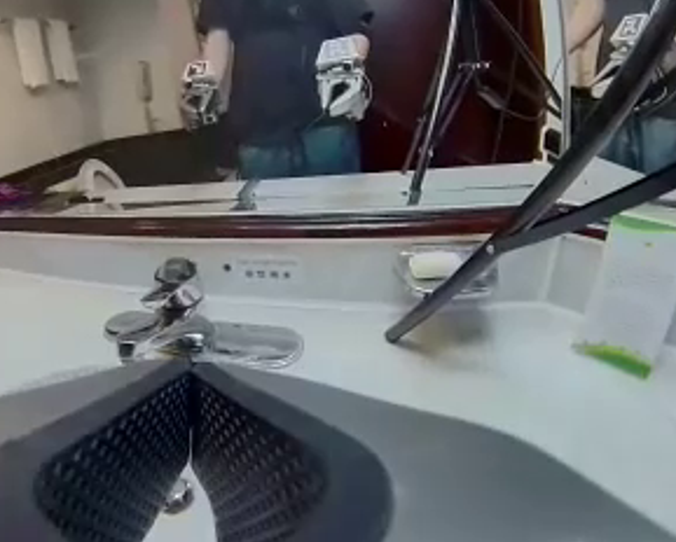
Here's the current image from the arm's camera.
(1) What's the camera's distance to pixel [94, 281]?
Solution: Relative to the camera, pixel [94, 281] sits at a depth of 508 millimetres.
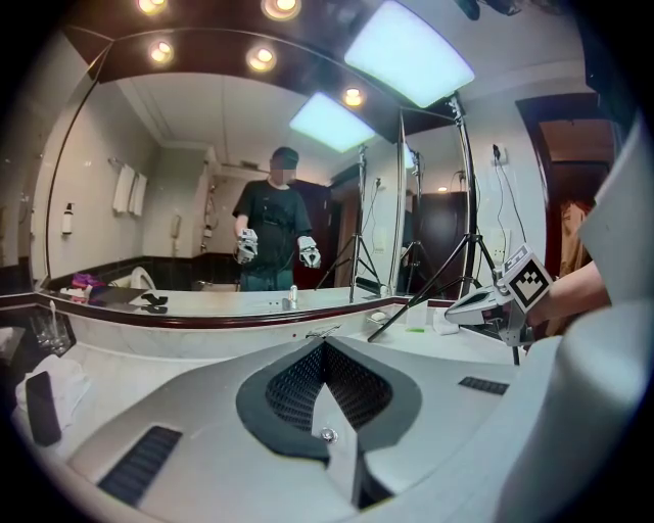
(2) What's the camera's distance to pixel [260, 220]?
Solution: Relative to the camera, pixel [260, 220] sits at a depth of 934 millimetres.
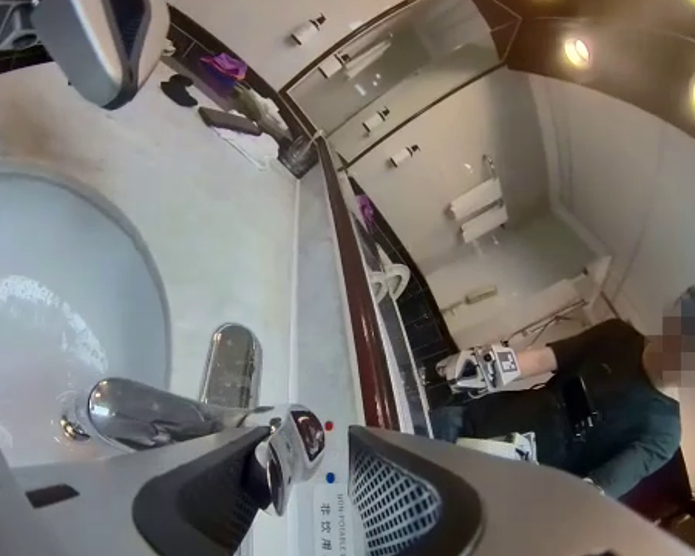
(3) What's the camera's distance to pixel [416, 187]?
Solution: Relative to the camera, pixel [416, 187] sits at a depth of 1355 millimetres.
